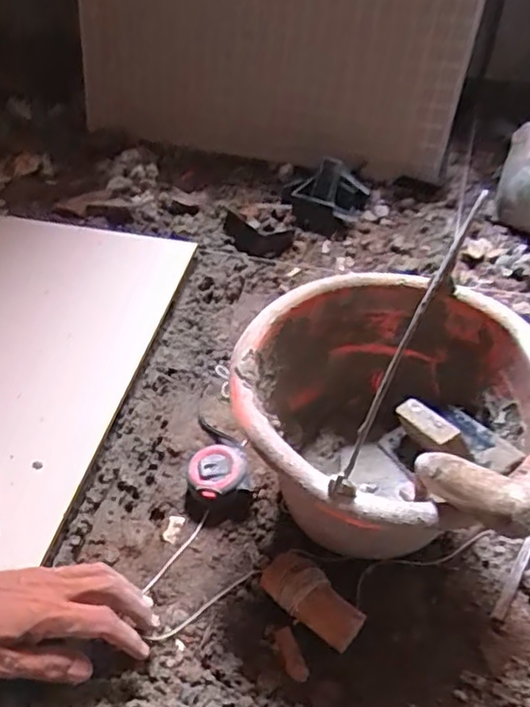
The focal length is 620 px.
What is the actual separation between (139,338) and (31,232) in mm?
261

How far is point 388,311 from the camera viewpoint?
0.591 metres

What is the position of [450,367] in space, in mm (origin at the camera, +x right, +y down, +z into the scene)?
(161, 17, 580)

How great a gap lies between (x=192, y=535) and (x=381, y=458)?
0.192m

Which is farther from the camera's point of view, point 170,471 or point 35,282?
point 35,282

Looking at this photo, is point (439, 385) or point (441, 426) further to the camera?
point (439, 385)

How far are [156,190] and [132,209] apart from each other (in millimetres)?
66

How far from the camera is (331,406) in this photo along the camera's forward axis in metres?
0.611

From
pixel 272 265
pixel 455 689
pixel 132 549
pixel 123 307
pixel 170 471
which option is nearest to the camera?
pixel 455 689

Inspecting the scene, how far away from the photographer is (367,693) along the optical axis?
0.469m

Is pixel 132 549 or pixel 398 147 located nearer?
pixel 132 549

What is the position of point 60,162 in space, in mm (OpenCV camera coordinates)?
(-363, -326, 1136)

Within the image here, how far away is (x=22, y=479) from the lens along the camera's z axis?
57.2 cm

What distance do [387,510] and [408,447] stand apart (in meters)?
0.186

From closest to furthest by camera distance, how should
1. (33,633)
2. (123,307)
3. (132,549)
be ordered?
(33,633), (132,549), (123,307)

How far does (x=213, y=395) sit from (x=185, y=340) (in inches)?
3.55

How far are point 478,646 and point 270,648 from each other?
0.561 ft

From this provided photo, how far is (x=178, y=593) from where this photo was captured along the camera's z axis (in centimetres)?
53.6

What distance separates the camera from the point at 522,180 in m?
0.865

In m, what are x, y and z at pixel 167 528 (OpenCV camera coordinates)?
(-0.097, 0.172, 0.588)

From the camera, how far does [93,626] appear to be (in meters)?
0.432

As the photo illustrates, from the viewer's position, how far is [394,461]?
0.577 m

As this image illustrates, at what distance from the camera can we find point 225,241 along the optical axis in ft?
2.935
